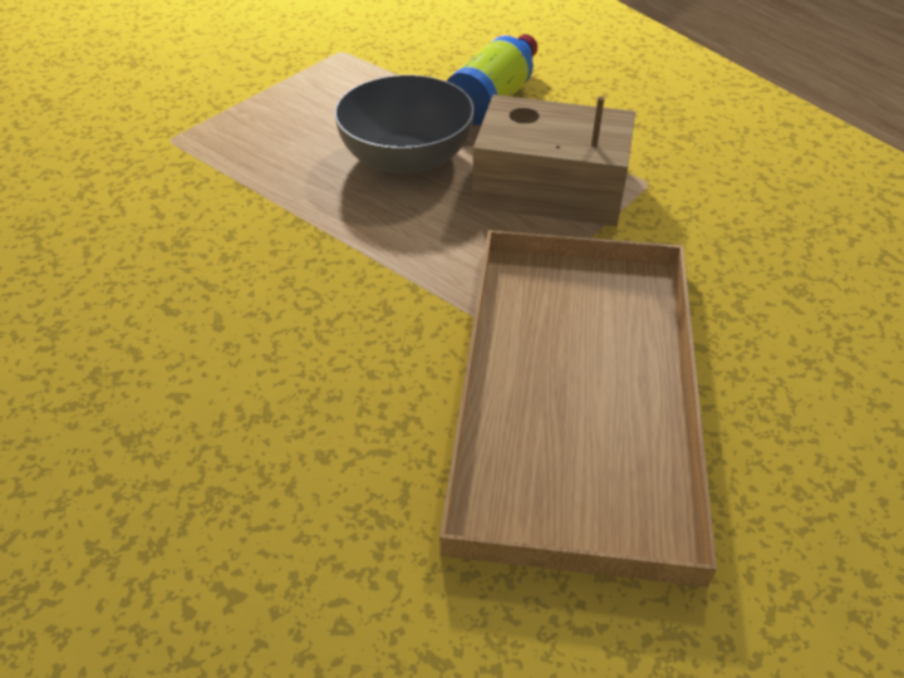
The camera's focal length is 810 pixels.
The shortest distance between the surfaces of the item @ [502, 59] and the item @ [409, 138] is 21 mm.
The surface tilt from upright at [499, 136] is 90 degrees.
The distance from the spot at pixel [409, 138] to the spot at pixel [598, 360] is 367 mm.
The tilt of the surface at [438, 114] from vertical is 39 degrees.
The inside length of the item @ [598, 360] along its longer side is 318 mm.
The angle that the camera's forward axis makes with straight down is 44 degrees.
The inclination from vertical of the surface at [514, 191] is 0 degrees.
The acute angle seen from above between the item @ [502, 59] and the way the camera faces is 31 degrees.
